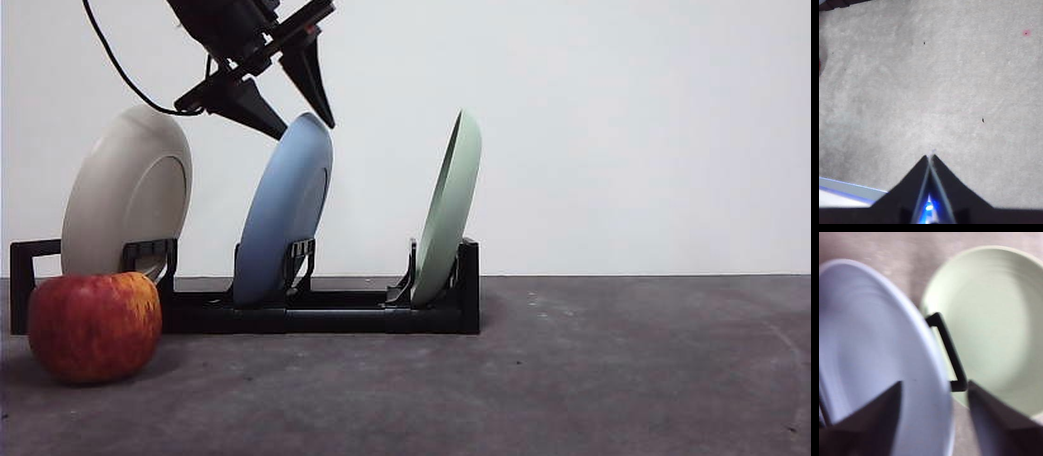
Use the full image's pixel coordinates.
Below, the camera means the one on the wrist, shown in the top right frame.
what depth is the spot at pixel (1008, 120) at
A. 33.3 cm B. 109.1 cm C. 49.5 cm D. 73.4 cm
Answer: A
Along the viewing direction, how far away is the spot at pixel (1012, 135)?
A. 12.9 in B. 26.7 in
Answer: A
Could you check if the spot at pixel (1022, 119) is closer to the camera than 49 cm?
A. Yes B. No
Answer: A
